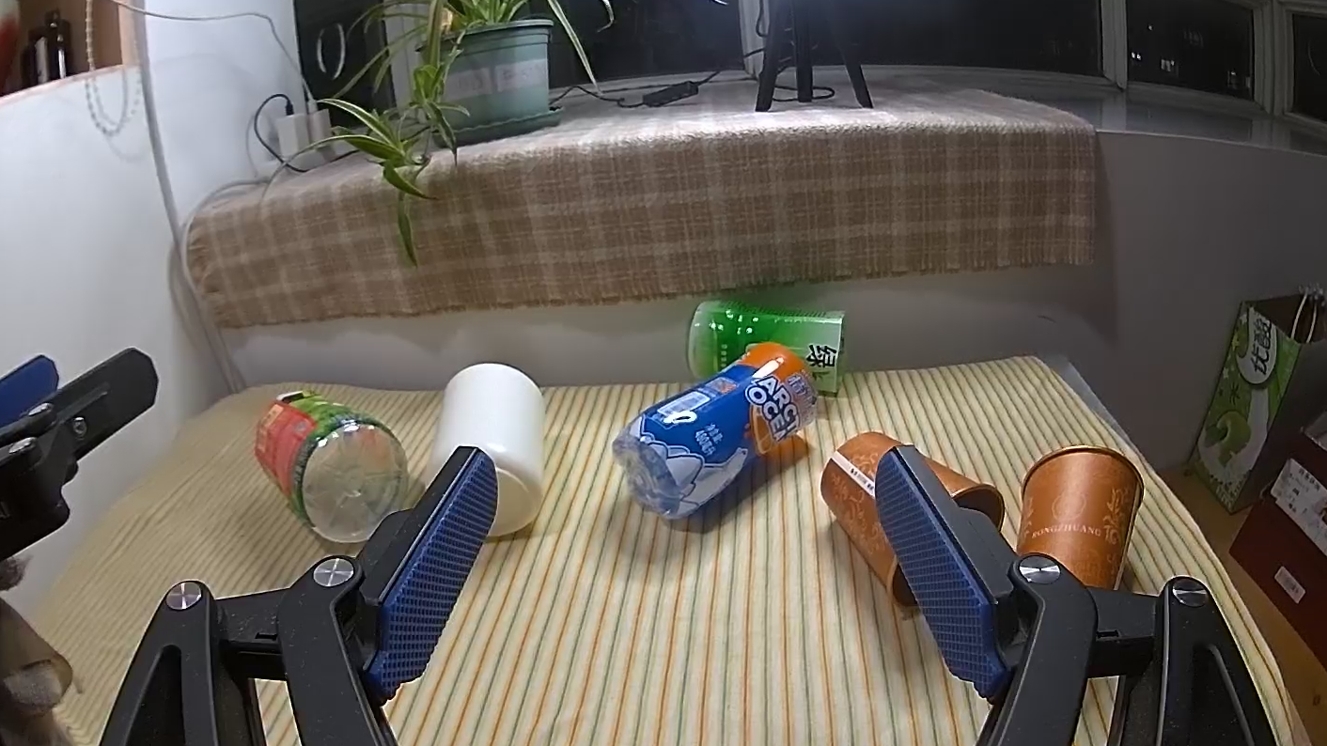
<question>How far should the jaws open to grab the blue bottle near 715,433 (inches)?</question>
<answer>roughly 2.4 in</answer>
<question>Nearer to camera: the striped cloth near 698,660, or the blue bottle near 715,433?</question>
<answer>the striped cloth</answer>
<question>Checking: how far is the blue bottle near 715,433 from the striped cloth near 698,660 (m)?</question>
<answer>roughly 0.125 m</answer>
